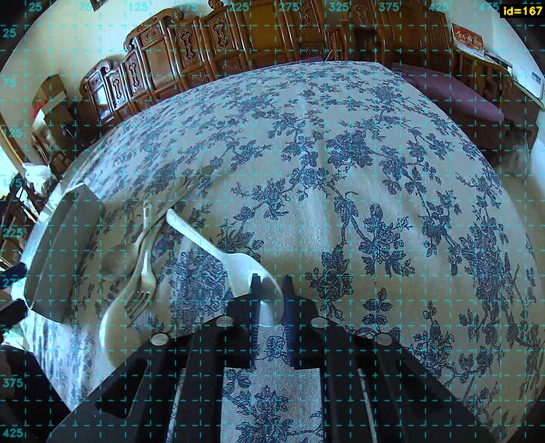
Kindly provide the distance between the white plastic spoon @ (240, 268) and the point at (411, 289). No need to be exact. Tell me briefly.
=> 114 mm or so.
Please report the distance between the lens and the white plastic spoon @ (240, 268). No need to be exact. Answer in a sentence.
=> That's 138 mm.
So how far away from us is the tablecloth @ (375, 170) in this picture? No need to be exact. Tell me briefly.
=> Somewhere near 168 mm.
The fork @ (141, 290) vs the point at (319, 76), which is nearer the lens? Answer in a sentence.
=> The fork @ (141, 290) is nearer.
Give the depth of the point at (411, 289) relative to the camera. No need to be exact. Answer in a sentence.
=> The point at (411, 289) sits about 108 mm away.
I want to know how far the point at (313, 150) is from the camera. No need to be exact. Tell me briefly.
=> About 199 mm.
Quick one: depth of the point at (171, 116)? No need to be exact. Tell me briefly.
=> 405 mm or so.
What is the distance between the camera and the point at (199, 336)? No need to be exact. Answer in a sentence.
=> It's about 70 mm away.
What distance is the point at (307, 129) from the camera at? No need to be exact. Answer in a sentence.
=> It's about 225 mm away.
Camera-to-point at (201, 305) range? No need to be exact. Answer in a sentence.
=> That's 136 mm.
